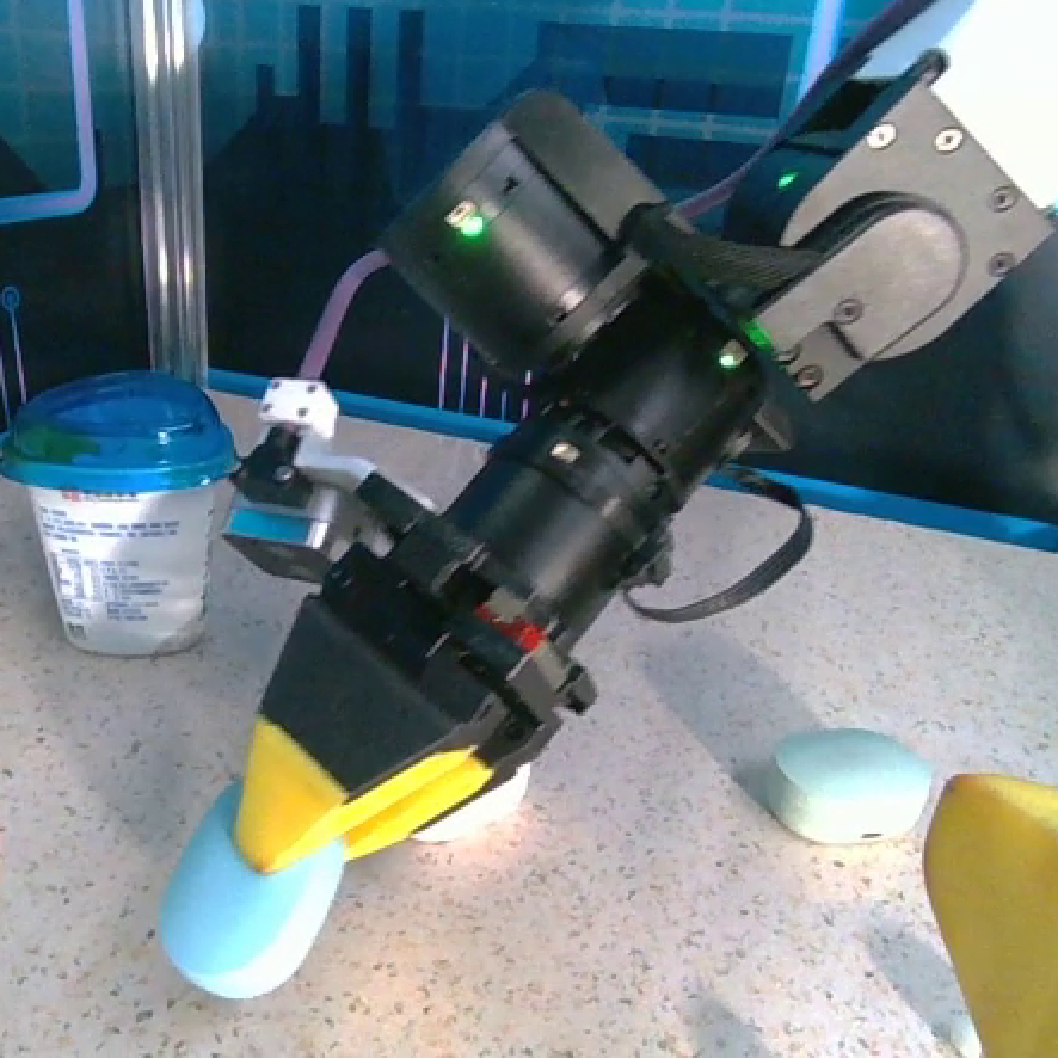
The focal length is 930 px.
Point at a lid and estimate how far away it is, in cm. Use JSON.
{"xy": [118, 431], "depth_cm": 39.5}
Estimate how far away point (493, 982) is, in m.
0.28
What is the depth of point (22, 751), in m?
0.36
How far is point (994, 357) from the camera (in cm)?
62.6
